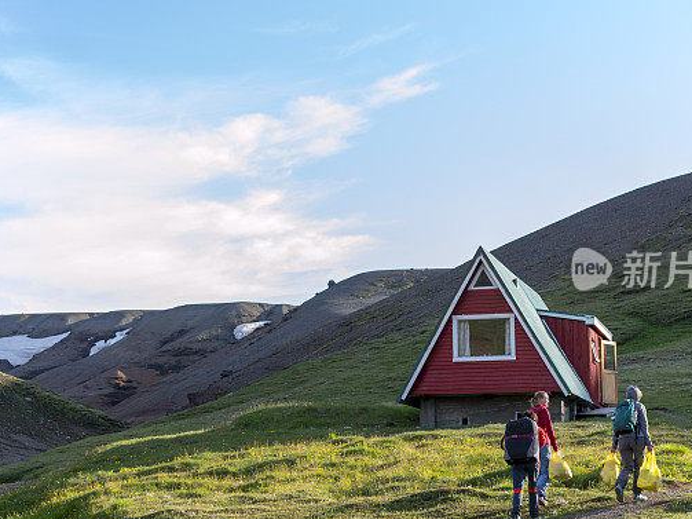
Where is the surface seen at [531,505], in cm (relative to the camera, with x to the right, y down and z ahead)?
(406, 539, 2024)

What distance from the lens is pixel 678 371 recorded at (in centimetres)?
5966

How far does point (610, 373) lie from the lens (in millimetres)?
50513

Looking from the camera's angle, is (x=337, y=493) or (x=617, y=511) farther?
(x=337, y=493)

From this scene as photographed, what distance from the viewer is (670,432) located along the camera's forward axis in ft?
119

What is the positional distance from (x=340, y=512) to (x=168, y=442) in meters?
22.6

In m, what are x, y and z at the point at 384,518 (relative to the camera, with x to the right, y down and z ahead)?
(0.93, 6.28, 22.39)

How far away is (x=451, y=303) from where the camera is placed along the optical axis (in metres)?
44.7

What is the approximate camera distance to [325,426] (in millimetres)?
46968

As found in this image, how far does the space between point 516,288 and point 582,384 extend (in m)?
5.79

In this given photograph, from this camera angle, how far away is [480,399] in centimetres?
4393

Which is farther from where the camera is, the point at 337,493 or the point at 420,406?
the point at 420,406

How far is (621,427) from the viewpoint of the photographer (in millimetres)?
21747

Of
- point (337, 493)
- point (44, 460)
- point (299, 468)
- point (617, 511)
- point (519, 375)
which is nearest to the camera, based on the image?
point (617, 511)

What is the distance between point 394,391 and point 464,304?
26.1 metres

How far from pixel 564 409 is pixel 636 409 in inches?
884

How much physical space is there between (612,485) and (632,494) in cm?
113

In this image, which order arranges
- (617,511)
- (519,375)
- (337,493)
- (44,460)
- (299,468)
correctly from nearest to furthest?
(617,511) < (337,493) < (299,468) < (519,375) < (44,460)

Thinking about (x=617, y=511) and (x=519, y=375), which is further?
(x=519, y=375)

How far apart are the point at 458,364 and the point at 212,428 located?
14.6 m

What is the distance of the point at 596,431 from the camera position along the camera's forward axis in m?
36.4

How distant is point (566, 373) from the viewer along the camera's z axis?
4337 cm

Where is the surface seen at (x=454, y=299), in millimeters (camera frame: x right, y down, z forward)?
(5226, 1934, 44606)
